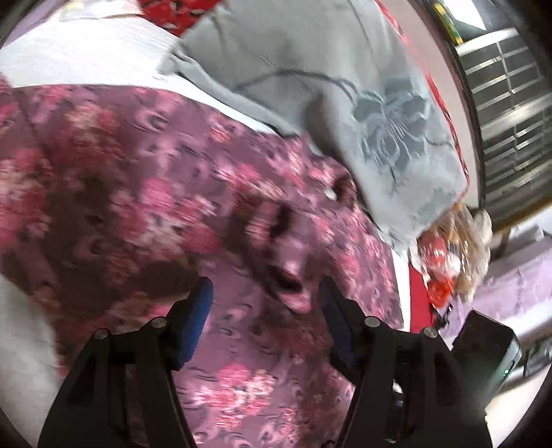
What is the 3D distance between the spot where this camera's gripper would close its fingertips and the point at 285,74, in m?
0.190

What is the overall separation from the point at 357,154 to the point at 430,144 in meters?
0.142

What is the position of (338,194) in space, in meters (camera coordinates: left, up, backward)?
(-0.083, 0.038, -0.245)

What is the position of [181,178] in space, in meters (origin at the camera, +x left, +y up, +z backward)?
(0.056, 0.030, -0.124)

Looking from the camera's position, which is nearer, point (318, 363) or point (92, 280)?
point (92, 280)

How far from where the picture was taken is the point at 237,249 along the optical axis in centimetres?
13.9

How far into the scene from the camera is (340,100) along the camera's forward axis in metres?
0.194

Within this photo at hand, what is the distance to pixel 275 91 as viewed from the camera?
0.613 feet

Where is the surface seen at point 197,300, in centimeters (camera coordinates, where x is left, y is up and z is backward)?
(3.2, -3.4, -8.7)

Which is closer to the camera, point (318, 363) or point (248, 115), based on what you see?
point (318, 363)

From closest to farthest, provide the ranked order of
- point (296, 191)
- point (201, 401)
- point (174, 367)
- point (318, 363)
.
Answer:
point (174, 367), point (201, 401), point (318, 363), point (296, 191)

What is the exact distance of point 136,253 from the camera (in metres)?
0.098

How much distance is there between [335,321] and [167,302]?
3.39 inches

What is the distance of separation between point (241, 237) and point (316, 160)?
14.1 centimetres

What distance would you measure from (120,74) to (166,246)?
166 millimetres

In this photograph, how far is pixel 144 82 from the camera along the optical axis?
134 mm

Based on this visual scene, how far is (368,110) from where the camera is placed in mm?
207

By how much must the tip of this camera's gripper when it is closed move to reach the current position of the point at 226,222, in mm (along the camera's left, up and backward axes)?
(29, 37, -9)

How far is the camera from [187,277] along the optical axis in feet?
0.373

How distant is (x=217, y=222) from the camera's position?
0.136 metres

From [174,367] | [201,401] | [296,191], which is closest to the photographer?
[174,367]

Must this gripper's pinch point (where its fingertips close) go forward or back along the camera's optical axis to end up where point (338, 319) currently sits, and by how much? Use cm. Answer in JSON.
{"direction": "back", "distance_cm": 4.7}

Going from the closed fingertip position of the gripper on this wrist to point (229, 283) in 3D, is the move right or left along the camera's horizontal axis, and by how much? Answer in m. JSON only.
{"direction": "left", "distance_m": 0.025}

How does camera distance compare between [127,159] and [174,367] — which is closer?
[174,367]

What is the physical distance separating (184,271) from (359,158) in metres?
0.239

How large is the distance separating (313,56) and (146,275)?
232mm

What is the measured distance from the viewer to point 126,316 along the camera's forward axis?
82mm
